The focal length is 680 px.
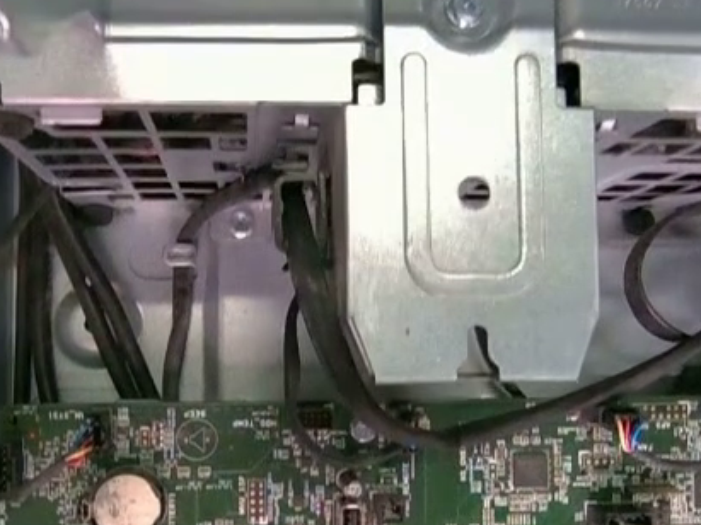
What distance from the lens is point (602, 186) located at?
209 mm

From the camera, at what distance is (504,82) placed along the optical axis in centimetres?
13.6

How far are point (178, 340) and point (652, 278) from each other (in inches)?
6.29

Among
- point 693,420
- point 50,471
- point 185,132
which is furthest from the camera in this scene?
point 693,420

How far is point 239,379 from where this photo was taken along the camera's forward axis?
0.215m

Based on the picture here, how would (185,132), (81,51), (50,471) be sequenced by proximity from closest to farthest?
1. (81,51)
2. (185,132)
3. (50,471)

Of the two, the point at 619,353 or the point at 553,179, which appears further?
the point at 619,353

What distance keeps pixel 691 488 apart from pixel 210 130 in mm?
184

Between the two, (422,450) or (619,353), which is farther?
(619,353)

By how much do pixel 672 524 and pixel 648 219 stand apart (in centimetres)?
10.0

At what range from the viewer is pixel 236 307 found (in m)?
0.218

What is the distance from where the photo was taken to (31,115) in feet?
0.429

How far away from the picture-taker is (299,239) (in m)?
0.142

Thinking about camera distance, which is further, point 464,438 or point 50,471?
point 464,438

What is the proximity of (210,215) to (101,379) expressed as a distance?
6.4 cm

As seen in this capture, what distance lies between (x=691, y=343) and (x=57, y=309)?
193mm

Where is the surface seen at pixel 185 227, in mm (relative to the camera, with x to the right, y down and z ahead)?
(-53, -11, 213)

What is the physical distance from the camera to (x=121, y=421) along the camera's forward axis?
0.194 metres

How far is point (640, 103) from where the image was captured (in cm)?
14.3

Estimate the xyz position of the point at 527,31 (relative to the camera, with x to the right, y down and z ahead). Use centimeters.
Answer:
(3.3, -4.4, 13.8)

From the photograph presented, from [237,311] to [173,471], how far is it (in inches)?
2.16

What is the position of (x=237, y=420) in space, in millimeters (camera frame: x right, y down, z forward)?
(-34, 48, 199)

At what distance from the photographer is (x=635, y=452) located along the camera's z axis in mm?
199
